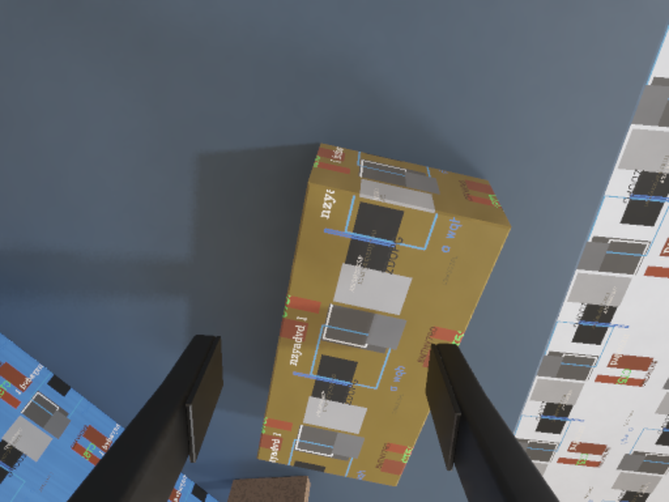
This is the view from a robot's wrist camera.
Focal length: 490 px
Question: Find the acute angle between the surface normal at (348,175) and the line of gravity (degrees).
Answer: 90

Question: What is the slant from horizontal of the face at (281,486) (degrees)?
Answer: 90

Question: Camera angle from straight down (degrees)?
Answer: 31

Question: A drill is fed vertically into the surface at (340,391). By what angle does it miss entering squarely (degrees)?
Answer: 0

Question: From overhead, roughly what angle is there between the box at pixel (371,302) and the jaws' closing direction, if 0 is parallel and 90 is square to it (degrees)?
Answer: 81

